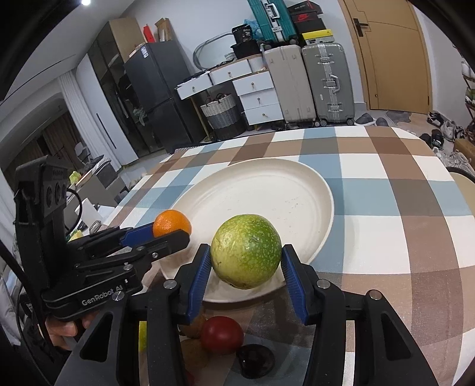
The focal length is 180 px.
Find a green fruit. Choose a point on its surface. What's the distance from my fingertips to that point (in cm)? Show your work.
Where the fingertips would meet: pixel (247, 255), depth ~ 12.9 cm
Green fruit: pixel (246, 251), depth ~ 9.7 cm
Ahead = object depth - fingertip depth = 9.7 - 12.9 = -3.2 cm
Right of the fingertips ~ -0.1 cm
Down from the fingertips ~ -1.2 cm
Distance = sqrt(ahead**2 + right**2 + down**2) = sqrt((-3.2)**2 + (-0.1)**2 + (-1.2)**2) = 3.4 cm
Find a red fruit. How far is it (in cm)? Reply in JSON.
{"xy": [222, 334], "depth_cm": 9.9}
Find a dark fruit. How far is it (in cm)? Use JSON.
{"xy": [255, 361], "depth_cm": 8.3}
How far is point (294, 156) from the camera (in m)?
0.284
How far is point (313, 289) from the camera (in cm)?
7.2
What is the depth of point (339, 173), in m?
0.218
